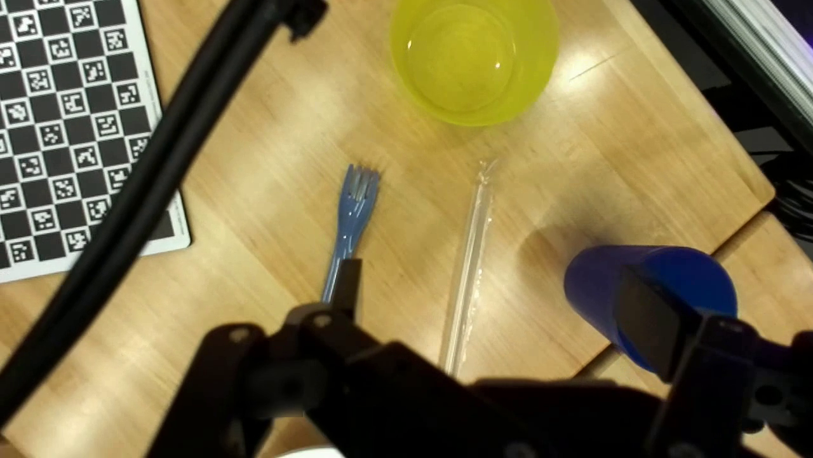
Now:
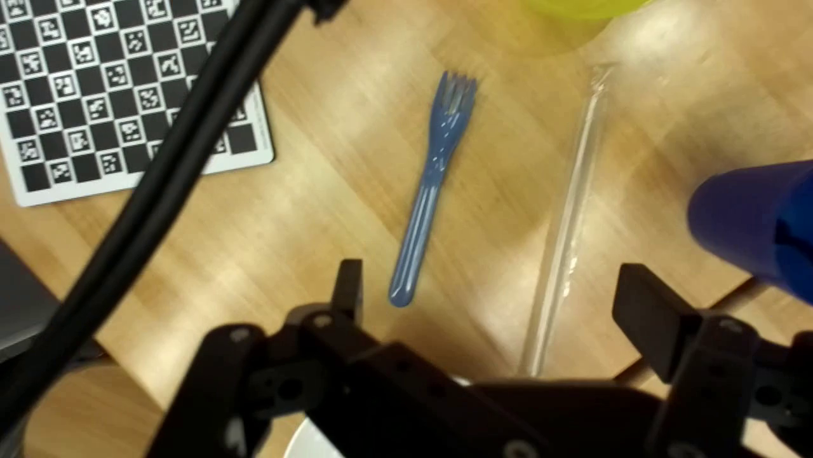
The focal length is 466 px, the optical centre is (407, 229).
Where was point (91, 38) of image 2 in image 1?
[5, 131]
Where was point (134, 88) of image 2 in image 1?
[49, 178]
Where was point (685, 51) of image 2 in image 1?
[554, 147]
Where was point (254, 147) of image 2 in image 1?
[171, 233]
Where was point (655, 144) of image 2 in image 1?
[535, 224]
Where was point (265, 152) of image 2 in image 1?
[182, 238]
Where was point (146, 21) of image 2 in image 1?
[63, 116]
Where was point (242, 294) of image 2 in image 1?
[157, 374]
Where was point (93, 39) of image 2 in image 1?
[6, 131]
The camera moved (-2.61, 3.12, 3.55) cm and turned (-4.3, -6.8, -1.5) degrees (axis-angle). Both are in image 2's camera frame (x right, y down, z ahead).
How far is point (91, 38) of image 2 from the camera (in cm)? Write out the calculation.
Same point in image 1: (5, 131)
Lens distortion: small
Without the rotation = (5, 131) rotated by (4.3, 6.8, 1.5) degrees = (90, 95)
Parallax in y = 95 − 38 = 57 px
Pixels from centre = 95 − 229 = -134 px
Depth = (focal length × move down − pixels from centre × move ahead) / parallax = (466 × 3.12 − (-134) × 3.55) / 57 = (1453.92 − (-475.7)) / 57 = 1929.62 / 57 = 33.9 cm
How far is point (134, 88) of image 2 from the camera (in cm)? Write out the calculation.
Same point in image 1: (49, 178)
Lens distortion: small
Without the rotation = (49, 178) rotated by (4.3, 6.8, 1.5) degrees = (128, 140)
Parallax in y = 140 − 88 = 52 px
Pixels from centre = 140 − 229 = -89 px
Depth = (focal length × move down − pixels from centre × move ahead) / parallax = (466 × 3.12 − (-89) × 3.55) / 52 = (1453.92 − (-315.95)) / 52 = 1769.87 / 52 = 34.0 cm
